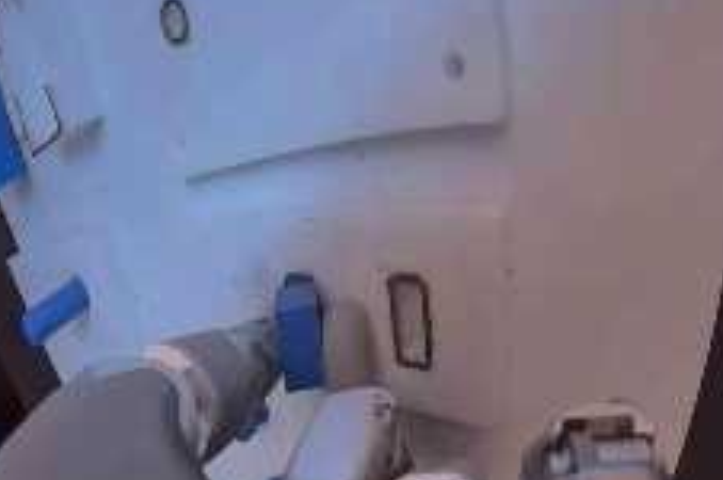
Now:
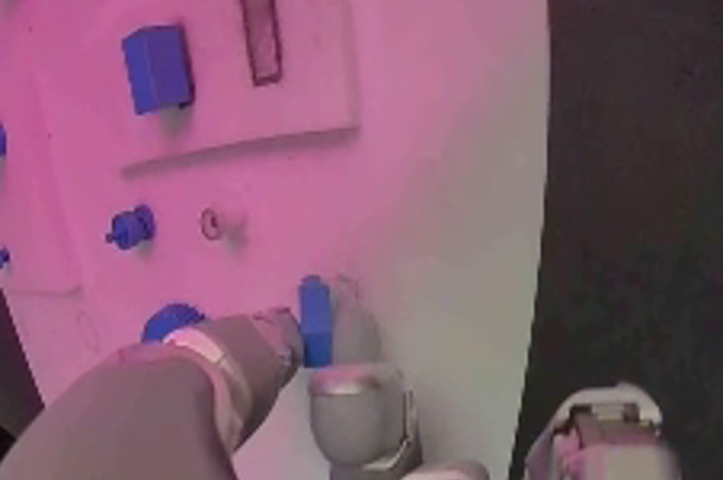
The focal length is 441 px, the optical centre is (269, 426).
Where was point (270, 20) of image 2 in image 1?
[421, 313]
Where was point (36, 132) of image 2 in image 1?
[121, 292]
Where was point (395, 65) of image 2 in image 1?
[546, 377]
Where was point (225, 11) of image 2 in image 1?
[368, 287]
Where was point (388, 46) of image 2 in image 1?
[542, 359]
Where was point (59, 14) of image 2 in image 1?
[139, 188]
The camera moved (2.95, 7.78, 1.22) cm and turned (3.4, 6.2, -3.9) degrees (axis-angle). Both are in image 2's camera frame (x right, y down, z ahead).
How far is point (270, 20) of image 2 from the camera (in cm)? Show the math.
In image 1: (421, 313)
Lens distortion: too large to triangulate
Depth ≈ 10.5 cm
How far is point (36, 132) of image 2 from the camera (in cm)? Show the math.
In image 1: (121, 292)
Lens distortion: too large to triangulate
Depth ≈ 19.2 cm
